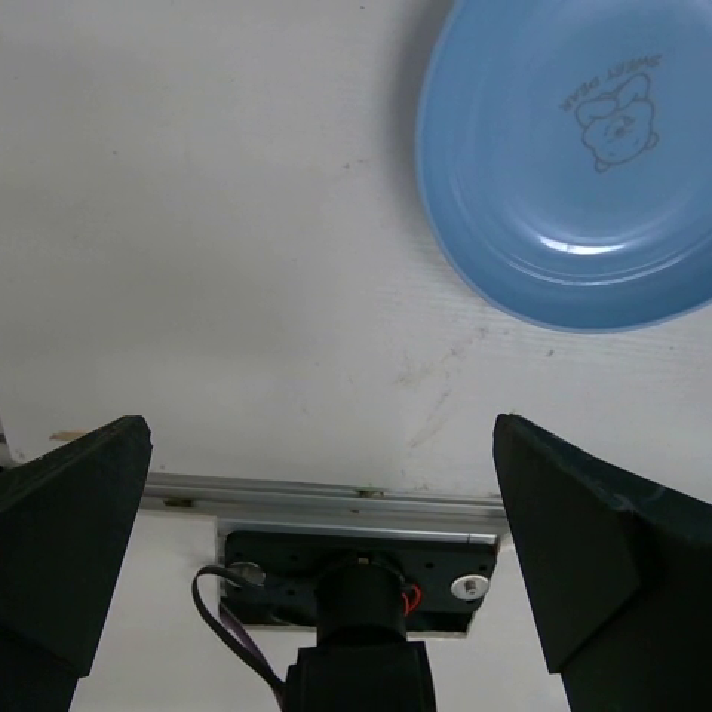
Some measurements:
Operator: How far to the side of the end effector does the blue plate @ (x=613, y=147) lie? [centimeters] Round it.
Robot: Estimate: 14 centimeters right.
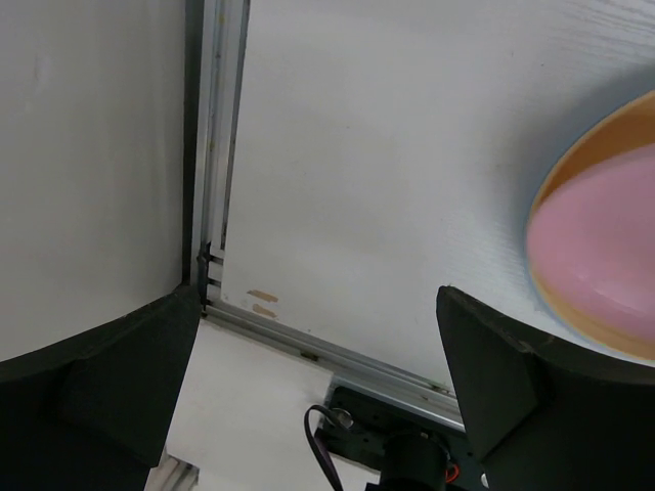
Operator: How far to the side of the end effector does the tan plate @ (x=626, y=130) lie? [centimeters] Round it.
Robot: Estimate: 18 centimeters right.
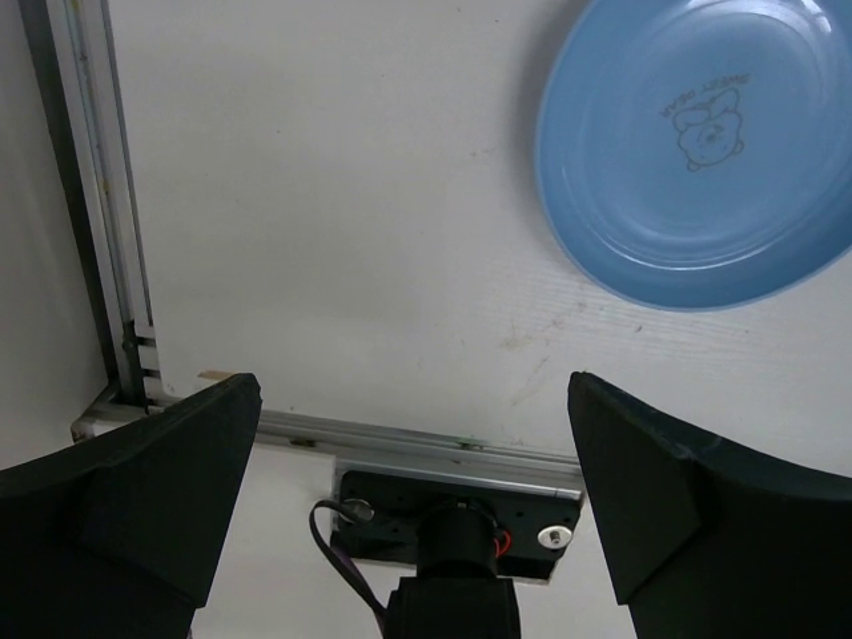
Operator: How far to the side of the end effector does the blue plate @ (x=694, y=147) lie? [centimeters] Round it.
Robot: Estimate: 15 centimeters right.
